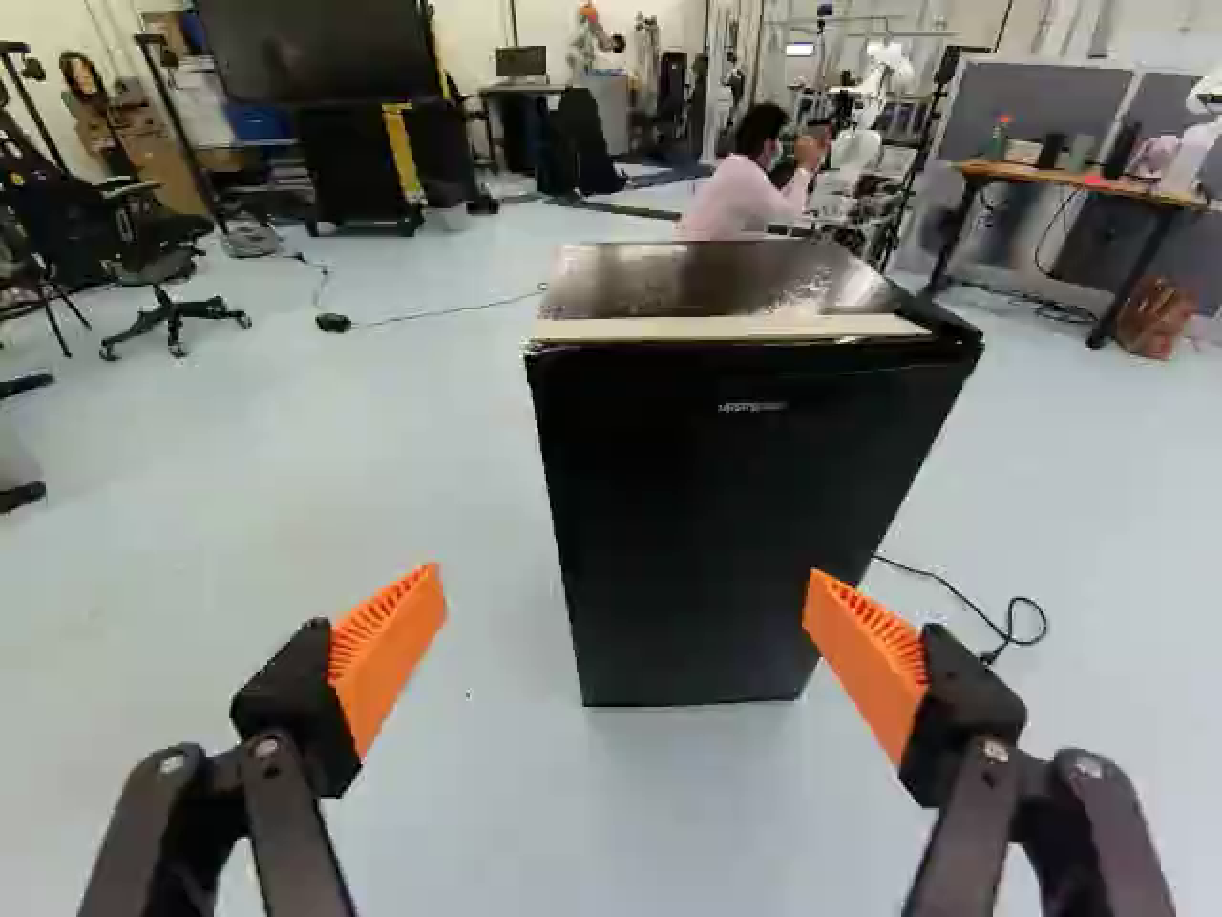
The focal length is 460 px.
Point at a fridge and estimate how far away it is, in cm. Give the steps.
Location: (726, 495)
Edges: (545, 479), (925, 459)
Span in pixels = sqrt((925 - 545)^2 + (479 - 459)^2) = 381 px
Actual span: about 45.6 cm
Distance = focal length * actual span / span in pixels = 460 * 45.6 / 381 = 55.1 cm
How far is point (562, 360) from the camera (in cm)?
46.1
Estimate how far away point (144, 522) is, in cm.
133.8
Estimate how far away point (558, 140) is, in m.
5.008
